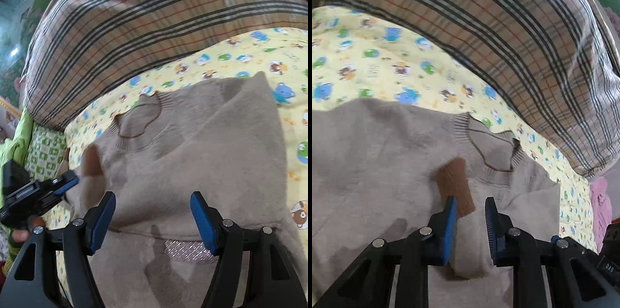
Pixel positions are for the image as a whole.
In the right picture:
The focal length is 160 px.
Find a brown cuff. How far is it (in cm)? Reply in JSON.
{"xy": [455, 184], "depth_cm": 18.4}
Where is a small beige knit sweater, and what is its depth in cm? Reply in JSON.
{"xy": [353, 152], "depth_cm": 13.9}
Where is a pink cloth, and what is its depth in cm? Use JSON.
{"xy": [601, 206], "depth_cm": 114.1}
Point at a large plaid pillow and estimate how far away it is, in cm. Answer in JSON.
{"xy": [539, 64], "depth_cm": 27.4}
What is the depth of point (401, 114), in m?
0.182
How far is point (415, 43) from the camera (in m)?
0.214
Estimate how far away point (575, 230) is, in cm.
42.2
